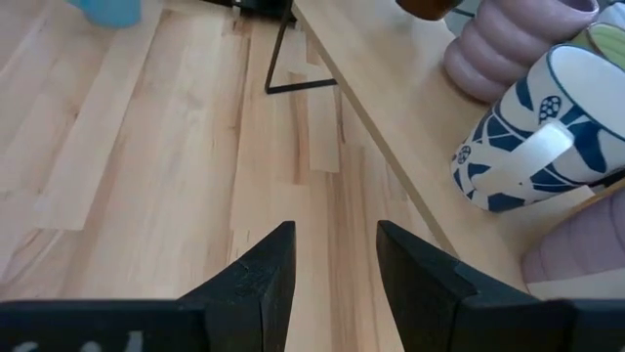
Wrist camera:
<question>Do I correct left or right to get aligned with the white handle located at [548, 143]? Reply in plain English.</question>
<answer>To reach the white handle located at [548, 143], the hand has to go right.</answer>
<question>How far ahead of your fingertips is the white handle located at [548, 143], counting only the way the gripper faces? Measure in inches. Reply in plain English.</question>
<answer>Ignoring sideways offset, the white handle located at [548, 143] is ahead of the fingertips along the gripper's axis by 2.9 inches.</answer>
